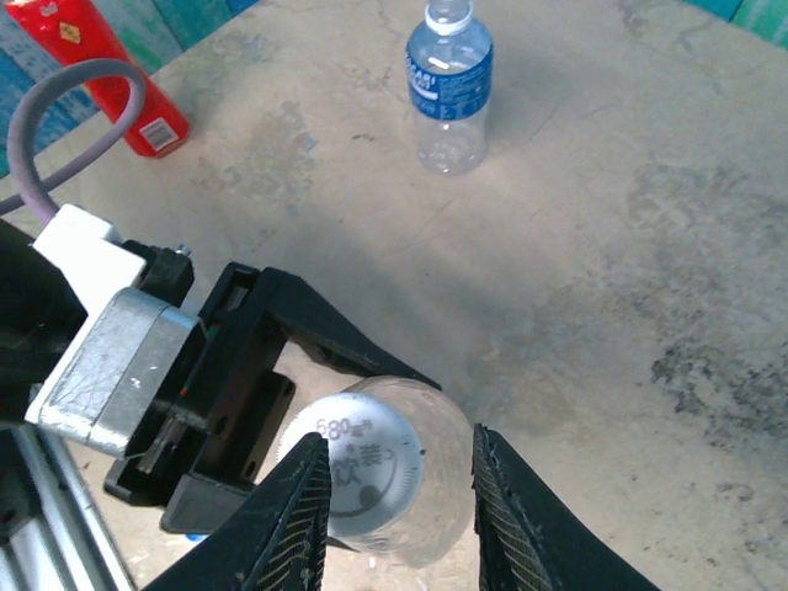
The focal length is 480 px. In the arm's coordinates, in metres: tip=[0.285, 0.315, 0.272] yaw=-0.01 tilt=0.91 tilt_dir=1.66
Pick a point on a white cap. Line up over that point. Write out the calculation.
White cap: at (376, 458)
Where the gripper would land: (407, 461)
Offset right in the image ≈ -0.007 m
Offset up in the image ≈ 0.001 m
Image right, in the arm's axes = (cos(yaw), sin(yaw)) = (cos(-0.01), sin(-0.01)) = (1.000, -0.010)
Image up, in the arm's axes = (-sin(yaw), cos(yaw)) = (0.010, 1.000)
Move = offset right · image right + offset up · image up = -0.007 · (1.000, -0.010) + 0.001 · (0.010, 1.000) = (-0.007, 0.001) m
Target = tip + move = (0.285, 0.315) + (-0.007, 0.001) = (0.278, 0.316) m
Distance to move = √((-0.007)² + 0.001²) = 0.007 m
Already lined up (within 0.02 m)? 0.007 < 0.02, so yes
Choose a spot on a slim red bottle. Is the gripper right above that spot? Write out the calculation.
Slim red bottle: at (69, 27)
Where the gripper would land: (407, 461)
Offset right in the image ≈ -0.267 m
Offset up in the image ≈ 0.322 m
Image right, in the arm's axes = (cos(yaw), sin(yaw)) = (cos(-0.01), sin(-0.01)) = (1.000, -0.010)
Image up, in the arm's axes = (-sin(yaw), cos(yaw)) = (0.010, 1.000)
Move = offset right · image right + offset up · image up = -0.267 · (1.000, -0.010) + 0.322 · (0.010, 1.000) = (-0.264, 0.325) m
Target = tip + move = (0.285, 0.315) + (-0.264, 0.325) = (0.021, 0.640) m
Distance to move = √((-0.264)² + 0.325²) = 0.419 m
Lined up (within 0.02 m)? 0.419 ≥ 0.02, so no
